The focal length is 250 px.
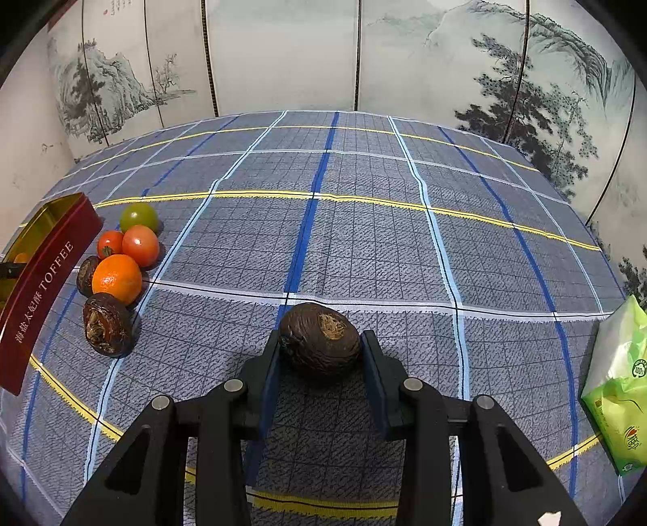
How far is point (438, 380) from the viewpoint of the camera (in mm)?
112

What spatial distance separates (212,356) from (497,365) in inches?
6.48

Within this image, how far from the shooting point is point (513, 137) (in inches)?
20.07

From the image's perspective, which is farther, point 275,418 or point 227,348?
point 227,348

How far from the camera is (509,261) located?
0.545ft

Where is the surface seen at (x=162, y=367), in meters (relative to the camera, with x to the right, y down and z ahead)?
(-0.091, 0.054, 0.114)

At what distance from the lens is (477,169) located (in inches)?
10.95

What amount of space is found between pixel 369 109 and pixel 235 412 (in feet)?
2.774

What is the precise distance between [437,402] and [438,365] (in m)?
0.057

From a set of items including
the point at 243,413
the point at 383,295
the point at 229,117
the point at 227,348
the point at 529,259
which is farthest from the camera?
the point at 229,117

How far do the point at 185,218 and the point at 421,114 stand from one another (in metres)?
0.742

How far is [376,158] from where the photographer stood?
0.270 m

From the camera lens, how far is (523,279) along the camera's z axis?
15.4 cm

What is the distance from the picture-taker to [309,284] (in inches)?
5.97

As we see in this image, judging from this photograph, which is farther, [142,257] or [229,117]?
[229,117]

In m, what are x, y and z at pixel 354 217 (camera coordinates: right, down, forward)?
(0.026, -0.046, 0.194)

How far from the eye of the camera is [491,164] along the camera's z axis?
0.978 feet

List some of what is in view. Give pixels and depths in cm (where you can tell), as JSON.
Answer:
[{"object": "red tin", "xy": [44, 275]}, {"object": "blue checked tablecloth", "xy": [364, 243], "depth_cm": 17.5}, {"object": "green tomato", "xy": [138, 216], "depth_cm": 16.1}, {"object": "dark brown wrinkled fruit", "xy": [320, 340], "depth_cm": 10.0}, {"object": "green packet", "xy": [619, 387]}, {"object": "mandarin", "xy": [117, 279], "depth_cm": 12.2}]
